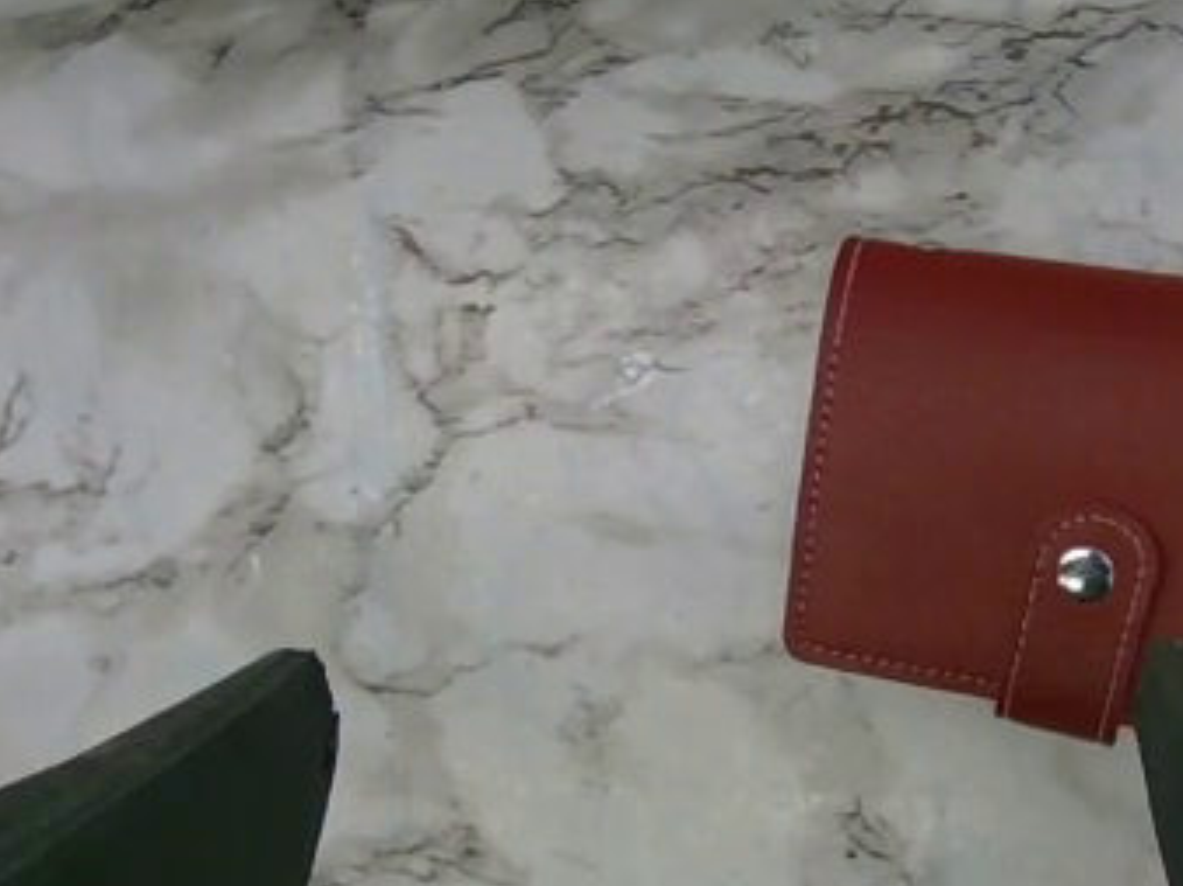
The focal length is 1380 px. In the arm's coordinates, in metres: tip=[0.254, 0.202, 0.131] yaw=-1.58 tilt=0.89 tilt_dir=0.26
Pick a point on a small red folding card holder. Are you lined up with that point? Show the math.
Small red folding card holder: at (1069, 460)
Going straight down, the gripper lands at: (928, 600)
Offset right in the picture ≈ 0.025 m
Offset up in the picture ≈ 0.024 m
Picture right, in the arm's axes = (cos(yaw), sin(yaw)) = (cos(-1.58), sin(-1.58)) = (-0.009, -1.000)
Picture up, in the arm's axes = (-sin(yaw), cos(yaw)) = (1.000, -0.009)
Move = offset right × picture right + offset up × picture up = 0.025 × (-0.009, -1.000) + 0.024 × (1.000, -0.009) = (0.024, -0.025) m
New position = tip + move = (0.254, 0.202) + (0.024, -0.025) = (0.278, 0.177) m
Length of the move = √(0.024² + (-0.025)²) = 0.035 m
Lined up (within 0.02 m)? 0.035 ≥ 0.02, so no
